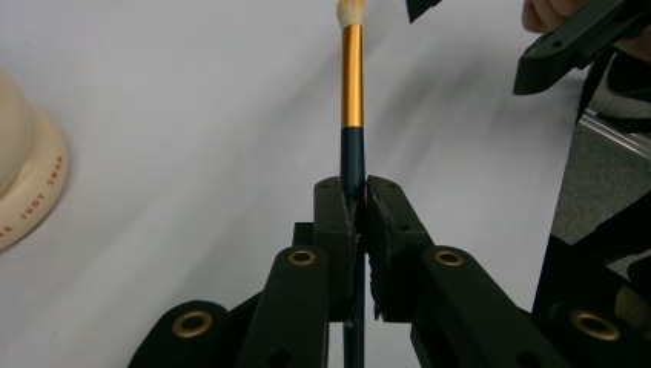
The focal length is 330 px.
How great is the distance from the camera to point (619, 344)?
0.052m

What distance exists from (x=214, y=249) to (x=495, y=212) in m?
0.189

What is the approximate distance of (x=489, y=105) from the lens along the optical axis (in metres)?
0.276

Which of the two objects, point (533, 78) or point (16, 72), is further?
point (16, 72)

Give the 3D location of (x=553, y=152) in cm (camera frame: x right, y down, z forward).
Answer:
(18.2, -2.5, 26.5)

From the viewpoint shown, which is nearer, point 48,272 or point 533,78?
point 533,78

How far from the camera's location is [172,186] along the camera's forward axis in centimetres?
20.7

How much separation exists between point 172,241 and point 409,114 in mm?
189

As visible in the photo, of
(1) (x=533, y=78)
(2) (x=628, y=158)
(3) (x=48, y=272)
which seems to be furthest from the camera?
(2) (x=628, y=158)

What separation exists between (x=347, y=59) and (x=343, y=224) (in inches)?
2.03

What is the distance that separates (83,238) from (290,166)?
12.7cm

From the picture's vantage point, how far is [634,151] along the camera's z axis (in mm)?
1156

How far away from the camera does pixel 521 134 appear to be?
268 mm

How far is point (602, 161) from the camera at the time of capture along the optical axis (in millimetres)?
1109

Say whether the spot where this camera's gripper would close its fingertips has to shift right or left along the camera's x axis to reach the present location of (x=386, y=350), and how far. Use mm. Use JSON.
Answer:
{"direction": "right", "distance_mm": 24}

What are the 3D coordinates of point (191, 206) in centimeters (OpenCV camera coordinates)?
(-8.2, 1.3, 20.3)

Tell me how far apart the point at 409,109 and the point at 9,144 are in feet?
0.786

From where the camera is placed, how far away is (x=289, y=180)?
22.0 centimetres

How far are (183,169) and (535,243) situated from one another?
0.240m

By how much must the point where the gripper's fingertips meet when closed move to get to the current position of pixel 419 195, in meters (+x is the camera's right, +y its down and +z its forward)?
(0.055, 0.000, 0.117)

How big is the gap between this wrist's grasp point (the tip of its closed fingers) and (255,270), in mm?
103

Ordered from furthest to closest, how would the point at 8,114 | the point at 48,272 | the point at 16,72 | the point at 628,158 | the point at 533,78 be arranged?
the point at 628,158
the point at 16,72
the point at 48,272
the point at 8,114
the point at 533,78

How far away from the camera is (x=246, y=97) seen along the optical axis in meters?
0.243

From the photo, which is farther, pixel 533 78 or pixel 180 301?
pixel 180 301

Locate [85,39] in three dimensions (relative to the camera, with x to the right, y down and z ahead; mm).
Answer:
(-179, -108, 245)

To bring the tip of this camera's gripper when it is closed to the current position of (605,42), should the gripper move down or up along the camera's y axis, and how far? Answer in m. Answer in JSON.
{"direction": "up", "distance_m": 0.062}

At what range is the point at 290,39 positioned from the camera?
0.274 m
